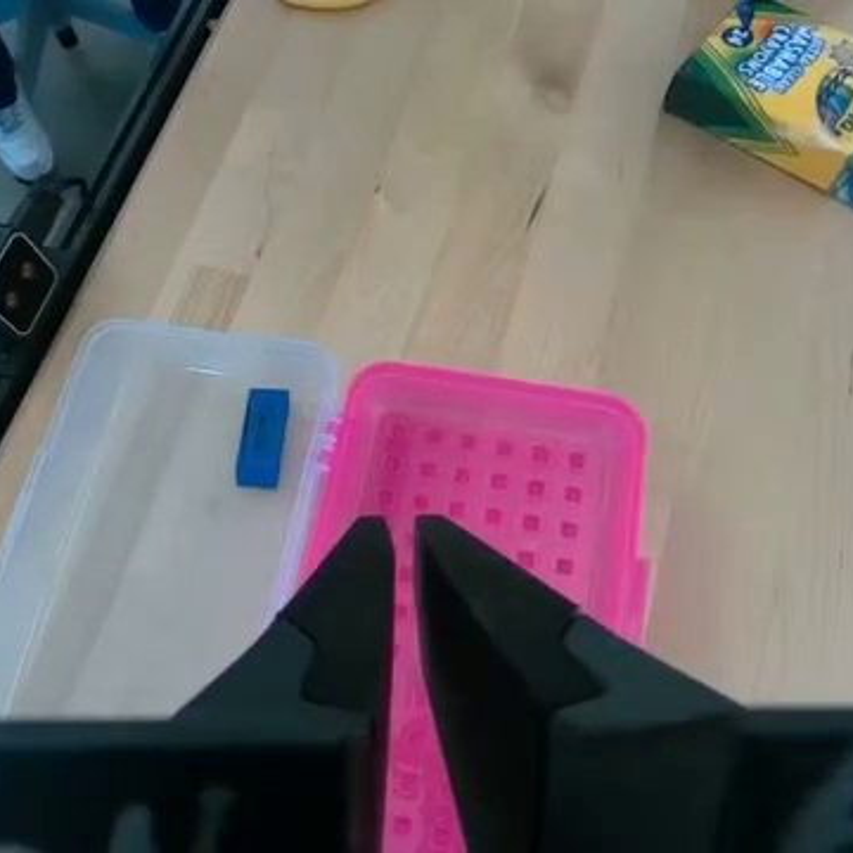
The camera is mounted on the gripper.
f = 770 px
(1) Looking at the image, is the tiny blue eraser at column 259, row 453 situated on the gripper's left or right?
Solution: Left.
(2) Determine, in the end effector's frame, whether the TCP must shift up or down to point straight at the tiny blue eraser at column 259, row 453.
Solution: Down.
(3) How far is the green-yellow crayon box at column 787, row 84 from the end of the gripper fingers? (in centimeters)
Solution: 40.7 centimeters.
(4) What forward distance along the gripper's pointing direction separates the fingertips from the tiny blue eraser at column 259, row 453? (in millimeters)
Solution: 248 millimeters.
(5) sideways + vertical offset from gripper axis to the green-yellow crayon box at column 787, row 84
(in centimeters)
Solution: Right 22.3 centimeters, up 8.2 centimeters.
